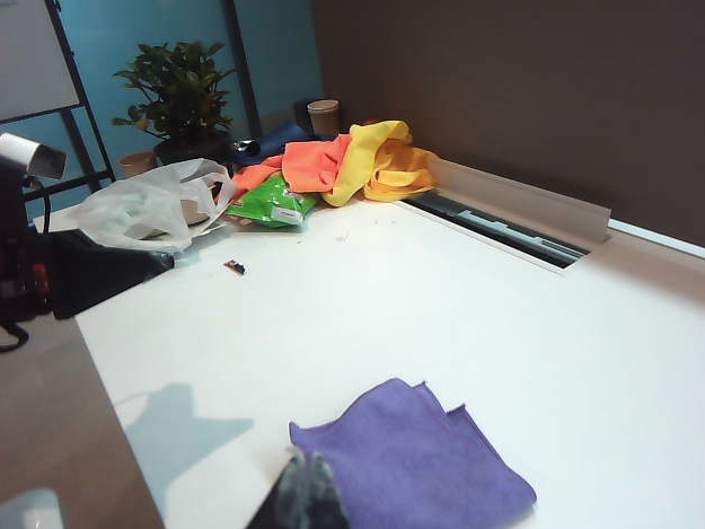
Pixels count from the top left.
Along the camera's viewing axis, the spot at [527, 431] is 483 mm out.
In the depth comparison of the spot at [361, 106] and the spot at [517, 255], the closer one is the spot at [517, 255].
Of the spot at [548, 87] and the spot at [455, 413], the more distant from the viewpoint is the spot at [548, 87].
The camera's distance to the spot at [635, 211] comes out to 719 mm.
From the lens, the spot at [243, 108] is about 3635 mm away.
The spot at [361, 106] and the spot at [635, 211] sit about 624 mm from each other.
The spot at [548, 87] lies at a distance from the spot at [243, 108] of about 3192 mm.
